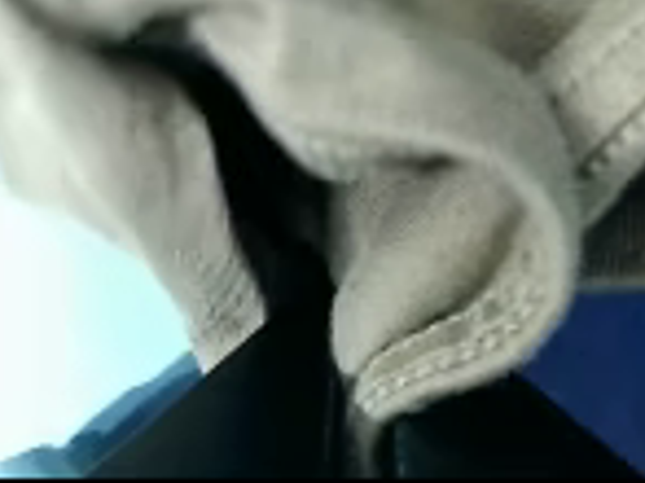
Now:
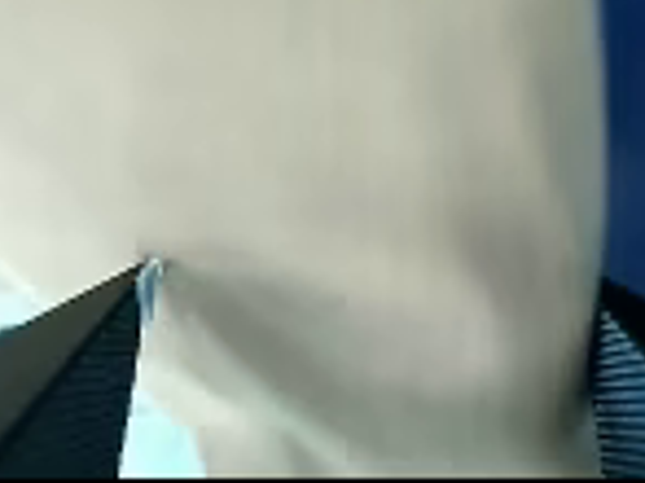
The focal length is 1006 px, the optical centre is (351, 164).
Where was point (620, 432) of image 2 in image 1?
on the gripper
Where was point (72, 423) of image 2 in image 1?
on the gripper
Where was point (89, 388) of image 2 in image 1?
on the gripper
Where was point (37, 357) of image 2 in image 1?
on the gripper
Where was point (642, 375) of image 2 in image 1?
on the gripper
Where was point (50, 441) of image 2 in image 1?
on the gripper
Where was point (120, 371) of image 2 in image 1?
on the gripper
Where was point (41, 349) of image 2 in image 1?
on the gripper
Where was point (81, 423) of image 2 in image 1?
on the gripper
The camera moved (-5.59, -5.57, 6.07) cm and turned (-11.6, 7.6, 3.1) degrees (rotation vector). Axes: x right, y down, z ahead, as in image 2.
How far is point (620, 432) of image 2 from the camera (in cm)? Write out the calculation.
Same point in image 1: it moves with the camera, so can't triangulate
Estimated depth ≈ 17.1 cm
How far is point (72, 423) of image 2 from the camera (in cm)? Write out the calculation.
Same point in image 1: it moves with the camera, so can't triangulate
Estimated depth ≈ 15.5 cm
